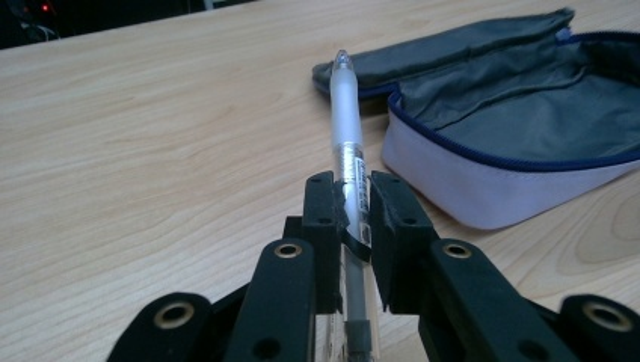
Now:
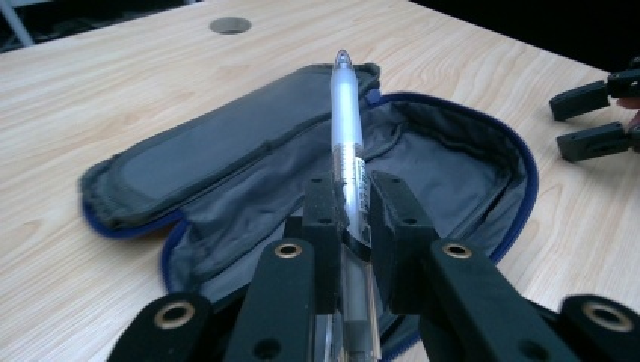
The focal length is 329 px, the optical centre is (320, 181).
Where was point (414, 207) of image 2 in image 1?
on the gripper
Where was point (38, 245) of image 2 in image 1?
[284, 105]
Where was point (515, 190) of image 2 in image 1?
out of view
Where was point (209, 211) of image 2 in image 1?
[416, 90]
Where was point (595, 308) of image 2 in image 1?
on the gripper
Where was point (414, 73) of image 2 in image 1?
hidden
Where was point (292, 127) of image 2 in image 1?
[487, 45]
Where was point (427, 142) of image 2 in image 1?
[614, 83]
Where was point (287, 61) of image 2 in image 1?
[464, 20]
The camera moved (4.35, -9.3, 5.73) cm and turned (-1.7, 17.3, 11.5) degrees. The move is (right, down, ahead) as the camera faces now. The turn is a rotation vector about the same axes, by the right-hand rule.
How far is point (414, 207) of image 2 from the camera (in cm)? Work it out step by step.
Same point in image 1: it moves with the camera, so can't triangulate
Depth: about 8.3 cm
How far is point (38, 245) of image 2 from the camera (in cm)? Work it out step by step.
Same point in image 1: (284, 105)
Lens distortion: small
Without the rotation = (284, 105) rotated by (1.7, -17.3, -11.5) degrees = (159, 107)
Parallax in y = 107 - 245 = -138 px
Pixels from centre = 107 - 181 = -74 px
Depth = (focal length * move down - pixels from centre * move ahead) / parallax = (329 * (-9.3) - (-74) * 5.73) / (-138) = (-3059.7 - (-424.02)) / (-138) = -2635.68 / (-138) = 19.1 cm
